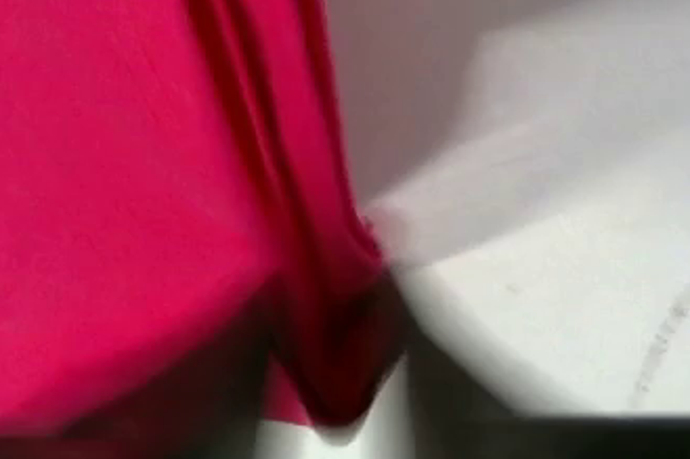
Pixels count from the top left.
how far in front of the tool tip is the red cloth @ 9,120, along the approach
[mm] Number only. 75
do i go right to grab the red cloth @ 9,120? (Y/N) N
